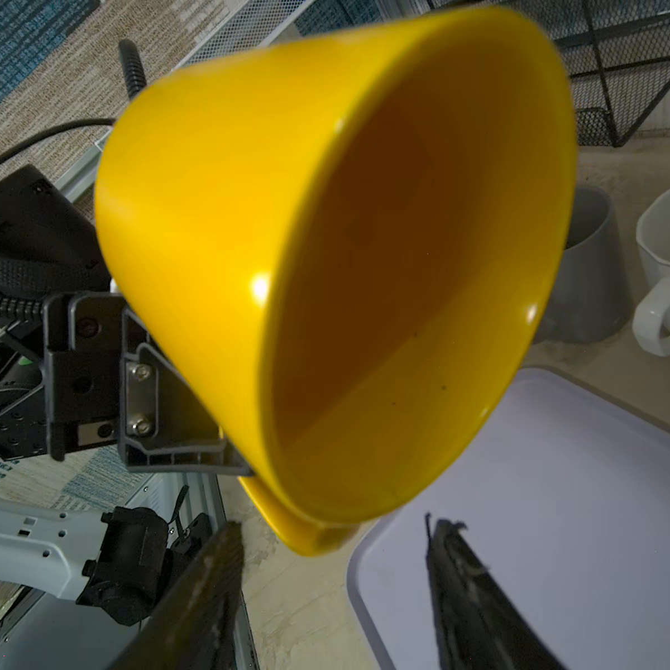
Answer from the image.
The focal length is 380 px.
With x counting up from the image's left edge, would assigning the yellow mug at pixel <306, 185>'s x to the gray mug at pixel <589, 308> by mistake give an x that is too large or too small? too small
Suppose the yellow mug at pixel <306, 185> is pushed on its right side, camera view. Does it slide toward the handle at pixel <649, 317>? no
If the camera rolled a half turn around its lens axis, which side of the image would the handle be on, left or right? left
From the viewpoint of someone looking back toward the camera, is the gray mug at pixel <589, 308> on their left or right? left
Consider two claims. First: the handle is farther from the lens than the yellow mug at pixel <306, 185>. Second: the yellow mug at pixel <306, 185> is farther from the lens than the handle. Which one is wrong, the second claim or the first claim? the second claim
